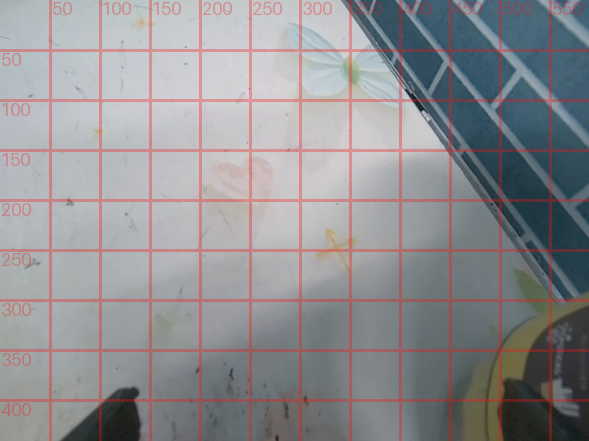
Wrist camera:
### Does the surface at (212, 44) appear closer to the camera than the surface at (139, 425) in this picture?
no

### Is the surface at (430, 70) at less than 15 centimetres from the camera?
no

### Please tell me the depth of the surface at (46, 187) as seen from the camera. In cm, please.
The camera is separated from the surface at (46, 187) by 19.4 centimetres.

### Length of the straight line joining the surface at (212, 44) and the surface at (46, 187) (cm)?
The Euclidean distance from the surface at (212, 44) to the surface at (46, 187) measures 15.3 centimetres.

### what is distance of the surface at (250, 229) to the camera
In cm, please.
The surface at (250, 229) is at a depth of 20.7 centimetres.

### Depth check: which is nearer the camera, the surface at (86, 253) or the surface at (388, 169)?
Comparing the surface at (86, 253) with the surface at (388, 169), the nearer to the camera is the surface at (86, 253).

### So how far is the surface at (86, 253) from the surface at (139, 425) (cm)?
The actual distance between the surface at (86, 253) and the surface at (139, 425) is close to 10.5 centimetres.

